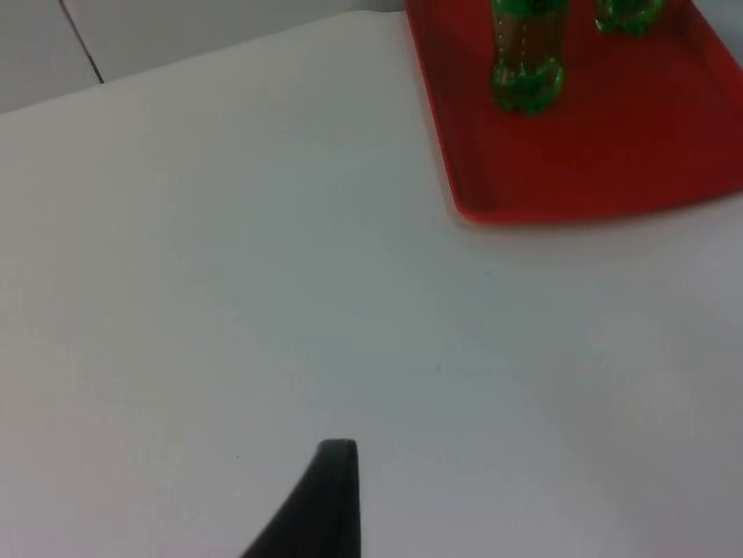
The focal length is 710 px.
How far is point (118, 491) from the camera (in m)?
0.443
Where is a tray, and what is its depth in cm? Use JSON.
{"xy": [641, 136], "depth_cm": 57.6}
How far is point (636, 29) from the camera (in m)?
0.658
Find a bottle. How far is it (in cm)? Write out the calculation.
Position in the image: (527, 74)
Opposite edges: (494, 55), (561, 57)
Span in the image = √((561 − 494)² + (57 − 55)²) = 67 px
Actual span ≈ 5.5 cm
Depth = focal length × actual span / span in the image = 710 × 5.5 / 67 = 58.3 cm
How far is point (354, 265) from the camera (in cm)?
53.3
